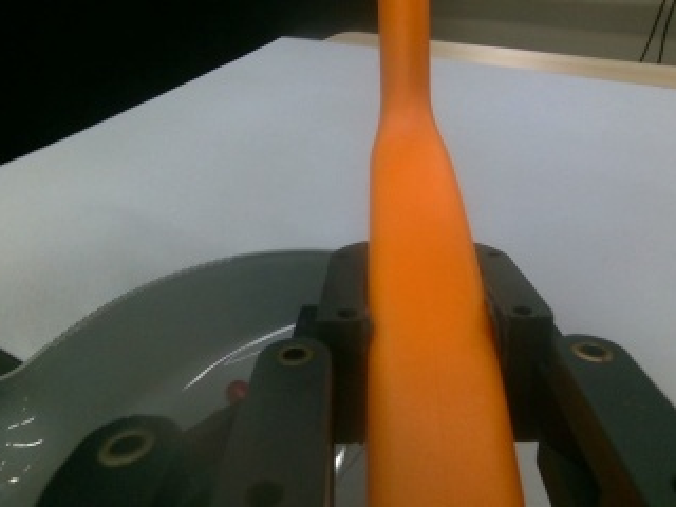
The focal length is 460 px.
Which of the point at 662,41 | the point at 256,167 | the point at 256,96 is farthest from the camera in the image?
the point at 662,41

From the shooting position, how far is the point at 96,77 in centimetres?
90.0

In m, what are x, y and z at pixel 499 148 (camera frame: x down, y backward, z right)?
(-0.066, -0.282, 0.102)

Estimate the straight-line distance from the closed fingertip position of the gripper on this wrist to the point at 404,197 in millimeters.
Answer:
21

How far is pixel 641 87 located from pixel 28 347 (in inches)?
15.92

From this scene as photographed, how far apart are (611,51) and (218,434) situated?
1.481 meters

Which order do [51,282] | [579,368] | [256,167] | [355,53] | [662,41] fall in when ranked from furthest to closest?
[662,41], [355,53], [256,167], [51,282], [579,368]

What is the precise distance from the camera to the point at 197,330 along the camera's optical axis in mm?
181

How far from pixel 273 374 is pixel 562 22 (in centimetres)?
149.6

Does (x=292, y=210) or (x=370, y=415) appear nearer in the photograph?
(x=370, y=415)

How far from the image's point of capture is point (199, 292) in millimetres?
183

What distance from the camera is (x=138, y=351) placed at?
6.92 inches

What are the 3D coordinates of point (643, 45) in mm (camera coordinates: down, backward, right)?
(-546, -1136, 801)

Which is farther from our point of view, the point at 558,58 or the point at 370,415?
the point at 558,58

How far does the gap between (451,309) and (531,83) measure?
12.76 inches

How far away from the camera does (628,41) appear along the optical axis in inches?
45.36

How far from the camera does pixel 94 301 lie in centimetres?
23.6

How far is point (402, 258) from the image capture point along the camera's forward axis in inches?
3.69

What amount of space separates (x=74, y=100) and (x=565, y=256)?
95.5 cm

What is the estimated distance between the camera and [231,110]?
0.396 meters

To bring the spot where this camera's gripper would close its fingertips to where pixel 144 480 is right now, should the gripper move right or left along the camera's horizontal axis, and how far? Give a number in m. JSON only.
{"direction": "left", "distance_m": 0.039}

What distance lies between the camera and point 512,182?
9.98 inches

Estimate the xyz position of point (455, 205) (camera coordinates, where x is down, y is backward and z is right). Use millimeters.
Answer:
(-12, -110, 29)

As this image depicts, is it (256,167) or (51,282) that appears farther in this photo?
(256,167)

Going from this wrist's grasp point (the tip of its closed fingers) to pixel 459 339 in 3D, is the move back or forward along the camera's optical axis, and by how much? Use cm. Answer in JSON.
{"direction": "back", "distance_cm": 3.2}

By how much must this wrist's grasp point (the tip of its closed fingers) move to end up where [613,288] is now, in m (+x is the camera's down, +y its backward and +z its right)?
(0.008, -0.074, 0.099)
